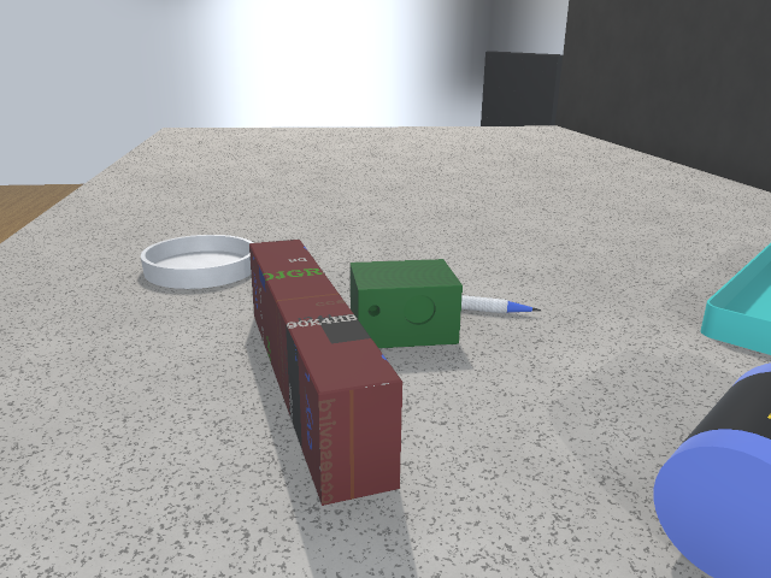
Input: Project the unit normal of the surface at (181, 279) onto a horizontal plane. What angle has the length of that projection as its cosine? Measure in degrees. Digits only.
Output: 3
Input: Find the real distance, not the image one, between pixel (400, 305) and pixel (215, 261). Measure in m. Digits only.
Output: 0.227
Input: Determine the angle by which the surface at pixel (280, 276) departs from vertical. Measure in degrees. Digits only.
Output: 90
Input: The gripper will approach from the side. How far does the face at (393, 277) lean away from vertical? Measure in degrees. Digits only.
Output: 90
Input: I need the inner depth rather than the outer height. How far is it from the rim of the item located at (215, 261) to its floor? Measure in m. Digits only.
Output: 0.015
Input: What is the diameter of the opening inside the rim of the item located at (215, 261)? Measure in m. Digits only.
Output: 0.088
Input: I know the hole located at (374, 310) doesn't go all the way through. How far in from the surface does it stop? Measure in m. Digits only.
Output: 0.009
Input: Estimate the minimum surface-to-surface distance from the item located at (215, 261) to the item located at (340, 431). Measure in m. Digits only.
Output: 0.073
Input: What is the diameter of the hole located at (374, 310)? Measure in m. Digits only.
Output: 0.008
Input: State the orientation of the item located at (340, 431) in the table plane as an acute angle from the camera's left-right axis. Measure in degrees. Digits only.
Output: 71
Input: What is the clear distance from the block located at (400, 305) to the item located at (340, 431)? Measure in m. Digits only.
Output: 0.021
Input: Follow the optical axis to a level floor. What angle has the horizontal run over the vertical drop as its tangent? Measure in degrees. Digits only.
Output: 68
